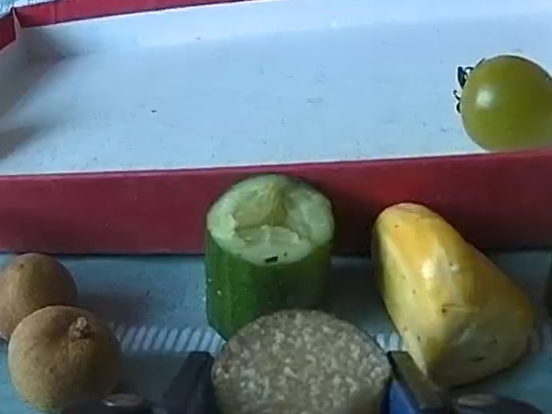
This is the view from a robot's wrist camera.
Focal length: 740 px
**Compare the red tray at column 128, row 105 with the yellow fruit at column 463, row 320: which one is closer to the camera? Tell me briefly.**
Closer: the yellow fruit

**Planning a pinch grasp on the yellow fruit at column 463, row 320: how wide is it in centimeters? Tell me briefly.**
Approximately 2.8 cm.

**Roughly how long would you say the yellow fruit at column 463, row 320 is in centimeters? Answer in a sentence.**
I'd say 4.8 cm.

